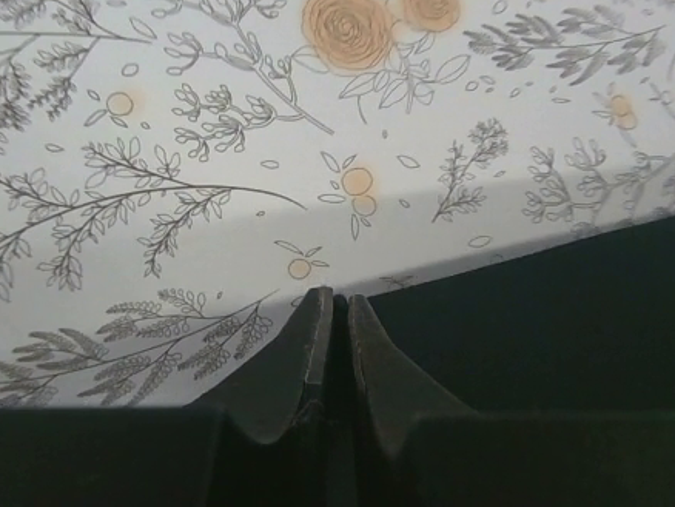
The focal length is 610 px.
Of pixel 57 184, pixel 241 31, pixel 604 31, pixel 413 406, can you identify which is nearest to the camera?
pixel 413 406

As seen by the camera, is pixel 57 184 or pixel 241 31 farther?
pixel 241 31

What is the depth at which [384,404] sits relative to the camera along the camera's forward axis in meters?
0.080

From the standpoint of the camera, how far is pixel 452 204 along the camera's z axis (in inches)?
9.94

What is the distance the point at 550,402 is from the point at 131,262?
0.540ft

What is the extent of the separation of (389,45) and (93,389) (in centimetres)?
17.5

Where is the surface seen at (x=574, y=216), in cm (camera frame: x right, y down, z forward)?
(10.6, -1.7, 26.9)

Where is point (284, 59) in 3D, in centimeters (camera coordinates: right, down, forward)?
(-2.1, -7.7, 23.7)

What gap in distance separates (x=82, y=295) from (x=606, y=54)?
9.95 inches

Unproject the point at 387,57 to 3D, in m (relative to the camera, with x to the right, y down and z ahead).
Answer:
(0.021, -0.082, 0.250)

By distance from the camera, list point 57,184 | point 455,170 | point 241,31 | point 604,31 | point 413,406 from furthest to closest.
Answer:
point 604,31 > point 455,170 > point 241,31 > point 57,184 > point 413,406

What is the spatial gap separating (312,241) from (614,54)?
0.175m

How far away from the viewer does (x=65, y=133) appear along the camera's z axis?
212mm

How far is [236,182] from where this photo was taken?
228mm

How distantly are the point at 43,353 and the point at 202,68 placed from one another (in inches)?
4.61

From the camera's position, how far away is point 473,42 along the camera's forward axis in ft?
0.860

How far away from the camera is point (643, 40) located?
0.289 meters

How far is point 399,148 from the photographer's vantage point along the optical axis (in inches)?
9.76

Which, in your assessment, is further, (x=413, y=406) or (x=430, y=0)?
(x=430, y=0)

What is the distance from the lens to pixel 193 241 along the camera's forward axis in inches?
8.74

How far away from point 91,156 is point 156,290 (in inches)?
2.09

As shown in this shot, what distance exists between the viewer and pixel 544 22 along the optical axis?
0.274 meters

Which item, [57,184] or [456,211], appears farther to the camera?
[456,211]
